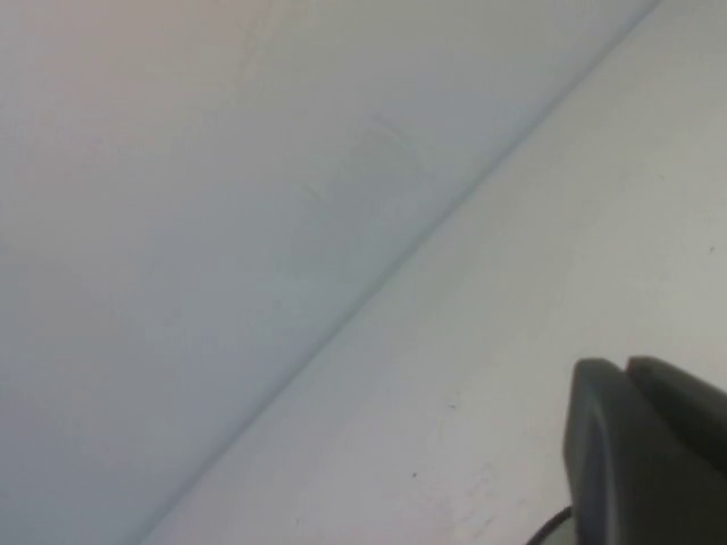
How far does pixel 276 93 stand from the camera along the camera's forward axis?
0.667 m

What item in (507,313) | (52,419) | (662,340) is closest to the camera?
(662,340)

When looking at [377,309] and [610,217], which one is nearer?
[610,217]

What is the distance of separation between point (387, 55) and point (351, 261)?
0.228 m

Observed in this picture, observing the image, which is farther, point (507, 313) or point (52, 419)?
point (52, 419)

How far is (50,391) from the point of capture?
0.787m

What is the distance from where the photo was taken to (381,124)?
0.710 meters

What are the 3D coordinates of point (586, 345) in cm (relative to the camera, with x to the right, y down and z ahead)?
(15.6, 4.0, 47.8)

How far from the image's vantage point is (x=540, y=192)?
684 millimetres

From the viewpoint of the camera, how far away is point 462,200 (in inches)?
30.78

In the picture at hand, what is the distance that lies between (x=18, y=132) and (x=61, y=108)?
1.93 inches

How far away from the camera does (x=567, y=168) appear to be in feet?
2.201

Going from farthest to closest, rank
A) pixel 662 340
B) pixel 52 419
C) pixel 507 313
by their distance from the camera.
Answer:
pixel 52 419, pixel 507 313, pixel 662 340

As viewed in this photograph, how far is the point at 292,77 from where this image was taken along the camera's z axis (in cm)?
66.3

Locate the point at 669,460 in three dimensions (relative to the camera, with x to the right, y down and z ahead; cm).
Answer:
(3.5, 2.0, 7.8)

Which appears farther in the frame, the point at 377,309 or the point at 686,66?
the point at 377,309

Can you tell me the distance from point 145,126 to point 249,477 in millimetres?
420

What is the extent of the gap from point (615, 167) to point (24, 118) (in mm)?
540

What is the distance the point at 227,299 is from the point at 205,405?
0.156m

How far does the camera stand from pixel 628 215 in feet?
1.764

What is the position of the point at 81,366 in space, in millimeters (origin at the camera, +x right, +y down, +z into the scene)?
(-315, 89, 780)

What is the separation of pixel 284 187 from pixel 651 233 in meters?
0.367

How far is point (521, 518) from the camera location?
0.425m
